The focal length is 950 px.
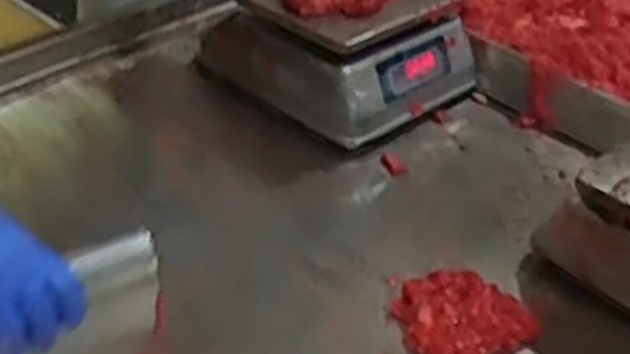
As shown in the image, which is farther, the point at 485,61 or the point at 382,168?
the point at 485,61

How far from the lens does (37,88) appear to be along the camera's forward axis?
117.2 cm

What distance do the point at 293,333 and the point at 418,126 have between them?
0.38 m

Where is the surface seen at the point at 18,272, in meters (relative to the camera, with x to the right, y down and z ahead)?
(-0.207, 0.067, 0.670)

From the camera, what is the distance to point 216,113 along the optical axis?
1135 millimetres

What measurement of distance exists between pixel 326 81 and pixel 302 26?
6.6cm

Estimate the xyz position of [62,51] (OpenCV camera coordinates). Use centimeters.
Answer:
(-31.6, -15.8, 119.8)

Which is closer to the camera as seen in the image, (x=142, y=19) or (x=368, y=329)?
(x=368, y=329)

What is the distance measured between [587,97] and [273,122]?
1.192 feet

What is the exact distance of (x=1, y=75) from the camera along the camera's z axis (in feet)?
3.77

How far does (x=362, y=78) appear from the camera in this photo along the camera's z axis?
3.460ft

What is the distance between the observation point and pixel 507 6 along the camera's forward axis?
52.28 inches

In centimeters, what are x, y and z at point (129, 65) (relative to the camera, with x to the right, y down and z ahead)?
(-23.1, -14.0, 119.3)

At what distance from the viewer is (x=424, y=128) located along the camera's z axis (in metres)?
1.12

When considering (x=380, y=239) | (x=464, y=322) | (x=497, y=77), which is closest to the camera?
(x=464, y=322)

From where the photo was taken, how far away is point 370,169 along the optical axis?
1.03 m

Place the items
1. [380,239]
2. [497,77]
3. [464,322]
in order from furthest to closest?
[497,77], [380,239], [464,322]

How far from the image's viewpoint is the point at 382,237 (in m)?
0.95

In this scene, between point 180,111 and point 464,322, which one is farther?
point 180,111

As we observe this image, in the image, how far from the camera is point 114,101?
114.5cm

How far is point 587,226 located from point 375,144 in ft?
0.92

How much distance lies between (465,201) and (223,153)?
10.79 inches

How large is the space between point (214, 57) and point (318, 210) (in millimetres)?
304
